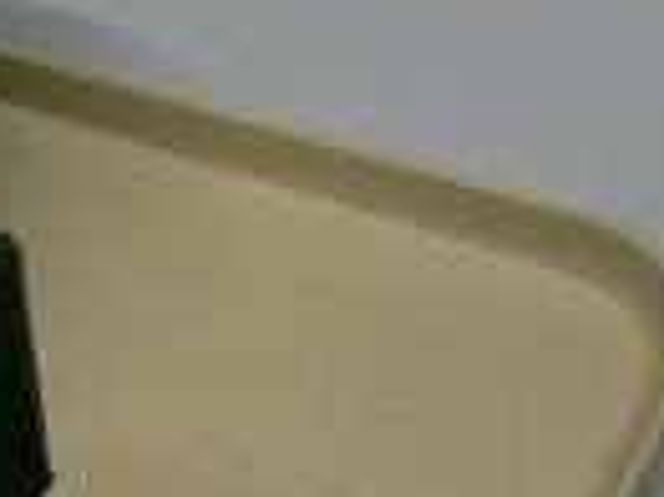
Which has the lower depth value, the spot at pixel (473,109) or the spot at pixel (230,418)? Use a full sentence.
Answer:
In the depth comparison of the spot at pixel (473,109) and the spot at pixel (230,418), the closer one is the spot at pixel (230,418).
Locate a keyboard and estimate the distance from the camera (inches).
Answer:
I can't tell, because I don't see any keyboard.
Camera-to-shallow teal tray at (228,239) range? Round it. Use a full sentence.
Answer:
I can't find the shallow teal tray in this picture.
